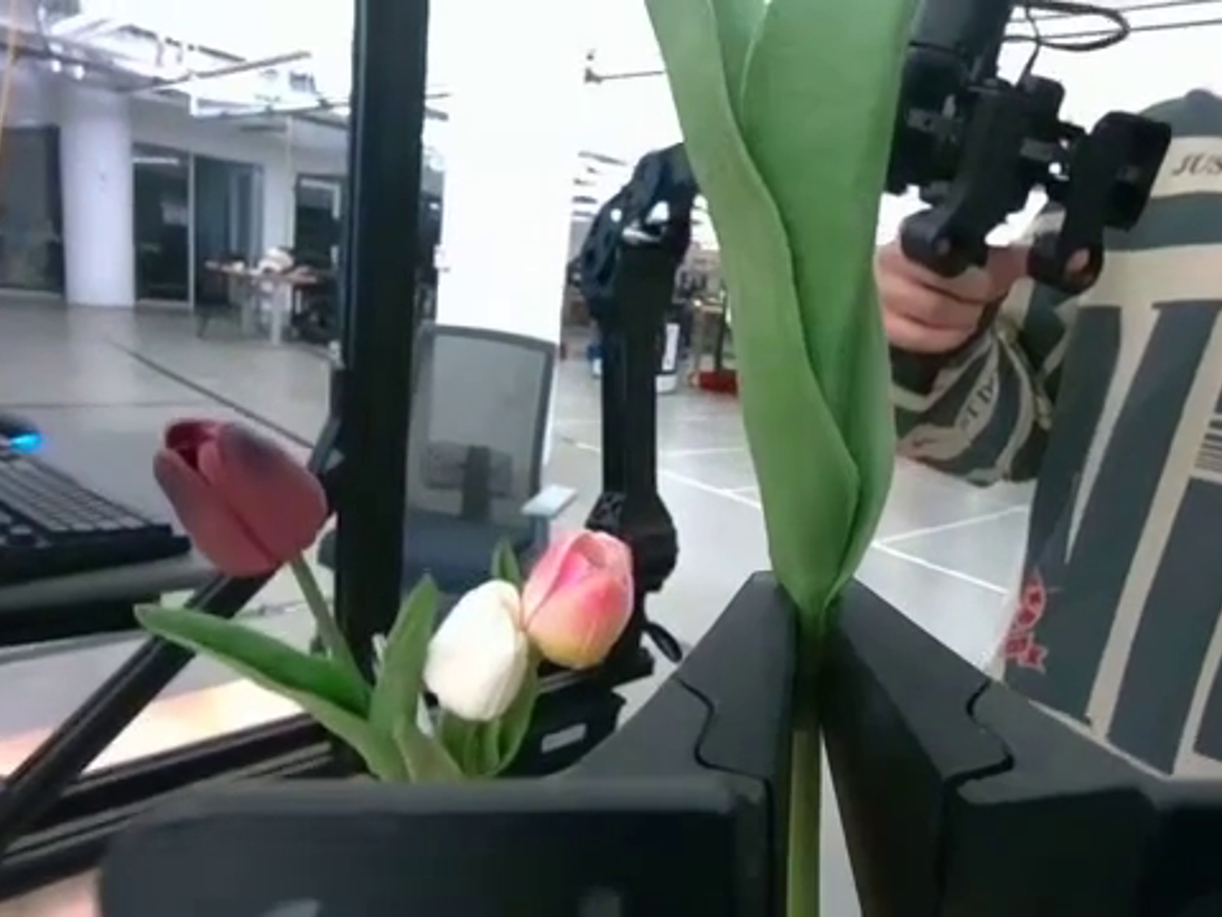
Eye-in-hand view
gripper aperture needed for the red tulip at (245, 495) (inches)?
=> 1.3in
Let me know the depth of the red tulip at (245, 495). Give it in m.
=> 0.226m
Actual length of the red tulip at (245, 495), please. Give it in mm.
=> 48mm
